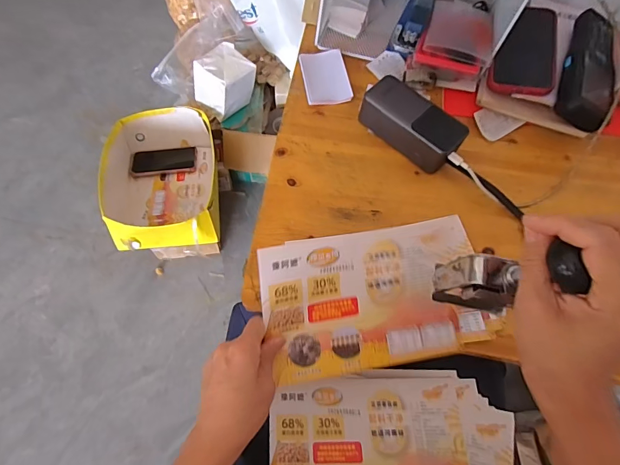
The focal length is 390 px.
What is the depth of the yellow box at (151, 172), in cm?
87.5
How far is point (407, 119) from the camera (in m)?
0.48
